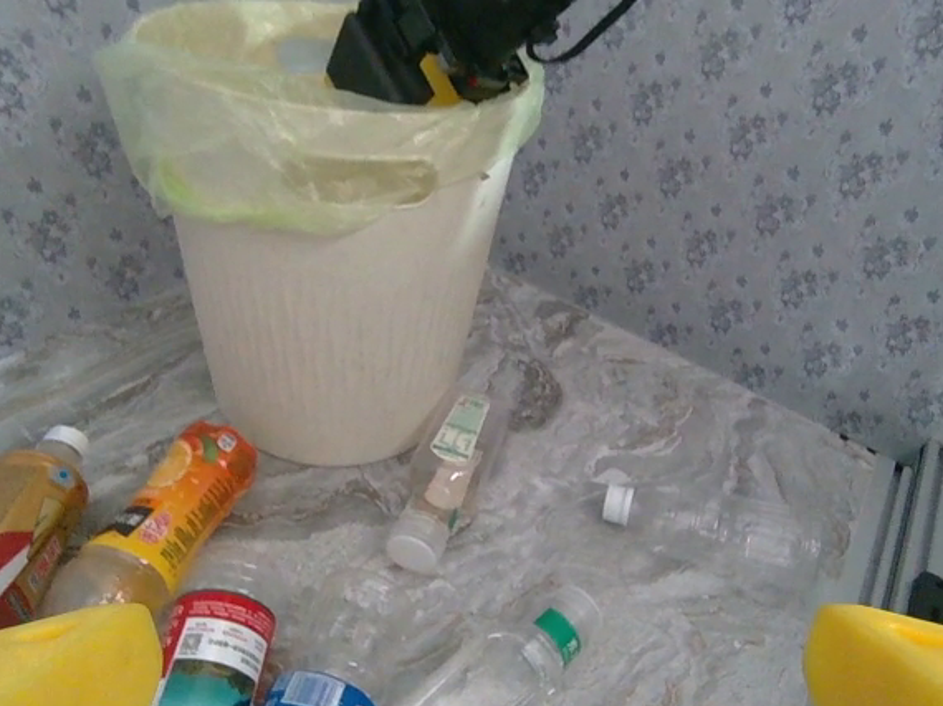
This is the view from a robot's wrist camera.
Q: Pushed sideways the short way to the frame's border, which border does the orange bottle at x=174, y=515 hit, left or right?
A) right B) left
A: B
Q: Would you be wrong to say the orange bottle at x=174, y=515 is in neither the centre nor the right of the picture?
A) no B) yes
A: A
